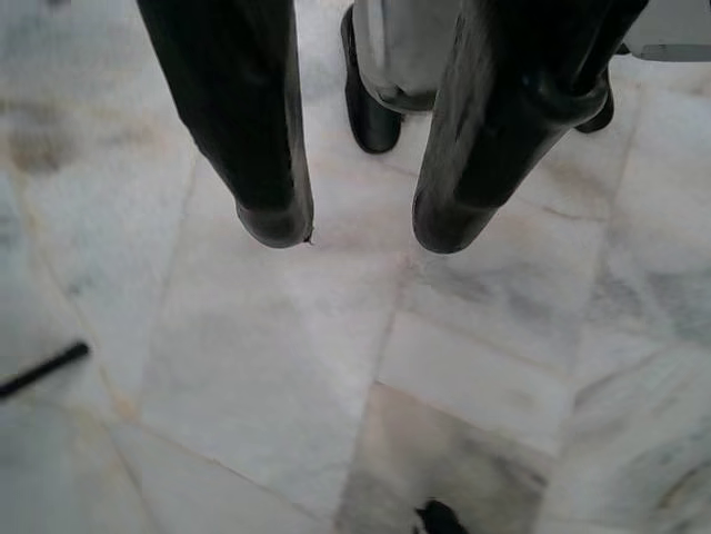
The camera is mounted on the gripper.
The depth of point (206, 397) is 66.3cm.
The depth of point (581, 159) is 62.2cm.
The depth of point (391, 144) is 60.9cm.
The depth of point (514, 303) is 63.9cm.
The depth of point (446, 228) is 9.1cm.
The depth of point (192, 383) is 66.0cm.
